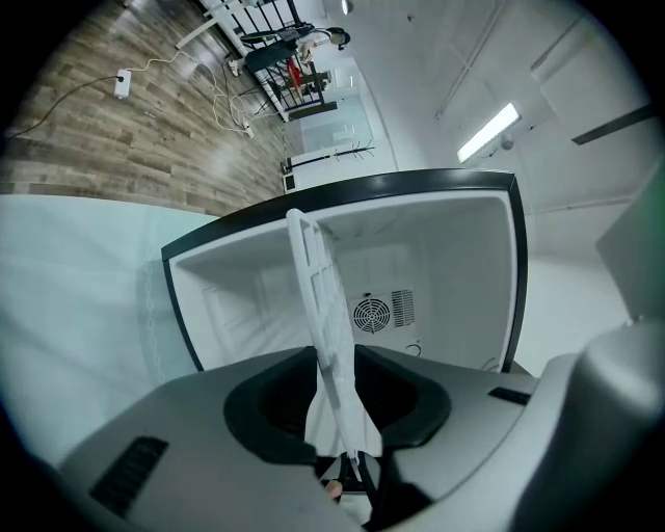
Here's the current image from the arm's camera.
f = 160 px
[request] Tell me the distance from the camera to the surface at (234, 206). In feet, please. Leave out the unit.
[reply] 4.6
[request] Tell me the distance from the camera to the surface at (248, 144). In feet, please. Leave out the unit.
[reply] 5.3
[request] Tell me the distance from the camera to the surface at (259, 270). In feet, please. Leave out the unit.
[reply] 1.2
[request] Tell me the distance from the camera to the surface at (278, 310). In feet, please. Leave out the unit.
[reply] 1.2
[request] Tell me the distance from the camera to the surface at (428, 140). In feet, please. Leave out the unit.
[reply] 7.2
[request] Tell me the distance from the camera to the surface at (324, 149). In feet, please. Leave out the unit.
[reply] 8.7
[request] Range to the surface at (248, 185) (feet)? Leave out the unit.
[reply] 5.4
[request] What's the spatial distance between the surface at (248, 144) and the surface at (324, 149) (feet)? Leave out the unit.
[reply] 5.1
